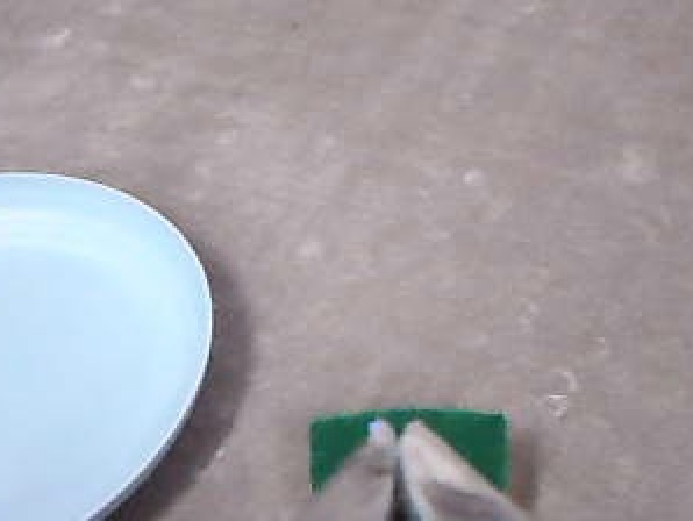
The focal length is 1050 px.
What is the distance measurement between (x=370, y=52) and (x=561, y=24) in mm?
106

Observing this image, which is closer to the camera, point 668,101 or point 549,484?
point 549,484

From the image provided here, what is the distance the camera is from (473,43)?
563mm

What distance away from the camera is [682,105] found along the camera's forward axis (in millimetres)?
512

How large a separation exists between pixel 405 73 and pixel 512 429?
0.228 meters

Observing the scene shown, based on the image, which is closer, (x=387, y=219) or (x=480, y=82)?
(x=387, y=219)

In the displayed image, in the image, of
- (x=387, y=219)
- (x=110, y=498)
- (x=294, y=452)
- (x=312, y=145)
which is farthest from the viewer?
(x=312, y=145)

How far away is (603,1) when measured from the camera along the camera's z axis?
58.0 centimetres

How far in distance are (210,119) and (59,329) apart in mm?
147

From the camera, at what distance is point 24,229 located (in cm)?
47.0

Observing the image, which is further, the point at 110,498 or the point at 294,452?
the point at 294,452

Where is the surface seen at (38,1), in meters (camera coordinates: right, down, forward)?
(-0.178, -0.151, 0.620)

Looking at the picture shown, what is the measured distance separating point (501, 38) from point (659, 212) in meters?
0.151

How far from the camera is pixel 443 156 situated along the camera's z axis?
1.646 ft

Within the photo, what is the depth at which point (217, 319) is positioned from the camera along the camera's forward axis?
1.449ft

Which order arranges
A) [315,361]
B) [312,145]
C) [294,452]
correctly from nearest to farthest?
[294,452] < [315,361] < [312,145]

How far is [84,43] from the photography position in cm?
58.6

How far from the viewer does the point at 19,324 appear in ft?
1.440

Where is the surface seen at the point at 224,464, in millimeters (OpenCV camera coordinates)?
(-45, 76, 393)

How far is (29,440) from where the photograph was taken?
1.309 ft

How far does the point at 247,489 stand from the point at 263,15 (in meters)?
0.306

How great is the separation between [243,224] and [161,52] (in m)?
0.146

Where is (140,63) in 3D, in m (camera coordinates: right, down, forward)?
(-0.110, -0.106, 0.571)
